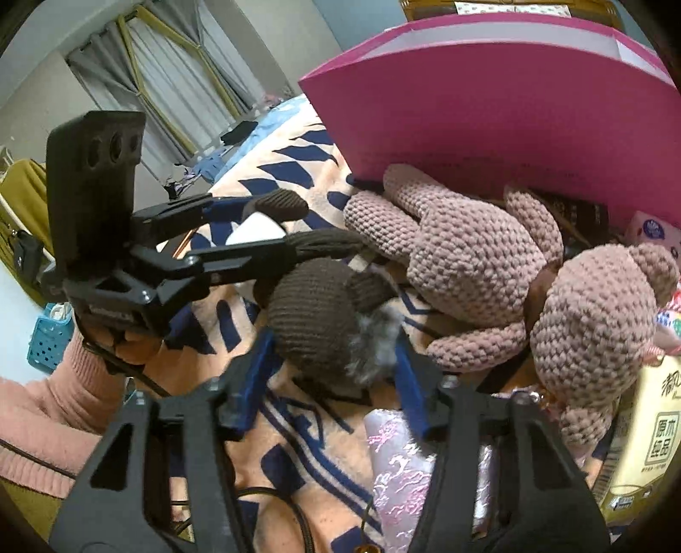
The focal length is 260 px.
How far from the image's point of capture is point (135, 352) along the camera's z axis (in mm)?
151

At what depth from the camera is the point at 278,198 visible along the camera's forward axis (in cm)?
17.8

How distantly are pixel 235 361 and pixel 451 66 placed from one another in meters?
0.16

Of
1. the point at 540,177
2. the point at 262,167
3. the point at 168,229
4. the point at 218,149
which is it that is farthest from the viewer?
the point at 218,149

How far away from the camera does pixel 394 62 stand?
0.11 meters

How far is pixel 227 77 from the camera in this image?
6.178ft

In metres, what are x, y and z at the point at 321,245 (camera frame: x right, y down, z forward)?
(-0.004, -0.011, 0.137)

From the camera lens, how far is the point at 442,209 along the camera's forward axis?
0.10m

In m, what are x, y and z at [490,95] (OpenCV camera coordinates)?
(0.079, -0.084, 0.089)

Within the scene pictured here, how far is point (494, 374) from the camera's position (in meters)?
0.09

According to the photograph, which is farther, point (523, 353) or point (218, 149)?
point (218, 149)

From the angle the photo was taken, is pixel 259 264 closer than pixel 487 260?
No

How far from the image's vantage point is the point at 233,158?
94.9 centimetres

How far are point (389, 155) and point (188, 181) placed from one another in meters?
2.02

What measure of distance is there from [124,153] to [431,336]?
218mm

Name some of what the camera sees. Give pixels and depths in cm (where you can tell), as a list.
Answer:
- shiny pink patterned pouch (404, 475): 6.3 cm
- yellow tissue pack (646, 434)
- pink knitted bear (490, 263): 8.3 cm

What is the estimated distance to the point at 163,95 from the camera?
1.58 metres

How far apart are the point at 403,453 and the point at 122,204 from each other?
0.21 meters
